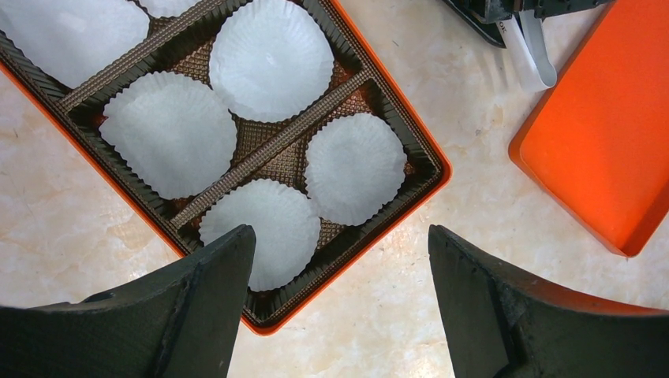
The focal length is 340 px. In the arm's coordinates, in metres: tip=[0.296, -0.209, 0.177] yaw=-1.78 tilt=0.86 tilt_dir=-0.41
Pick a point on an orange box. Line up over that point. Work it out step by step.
Orange box: at (588, 147)
Going straight down, the gripper lands at: (302, 206)
Gap right in the image: about 0.310 m
Gap up in the image: about 0.058 m
Image right, in the arm's axes = (cos(yaw), sin(yaw)) = (cos(-1.78), sin(-1.78)) = (-0.208, -0.978)
Image up, in the arm's axes = (-sin(yaw), cos(yaw)) = (0.978, -0.208)
Move = gap right * image right + gap up * image up = 0.310 * (-0.208, -0.978) + 0.058 * (0.978, -0.208) = (-0.008, -0.315) m
Goal = tip + move = (0.296, -0.209) + (-0.008, -0.315) = (0.288, -0.524) m
Distance to move = sqrt((-0.008)^2 + (-0.315)^2) = 0.315 m
Lined up before moving (within 0.02 m)? 0.315 >= 0.02, so no
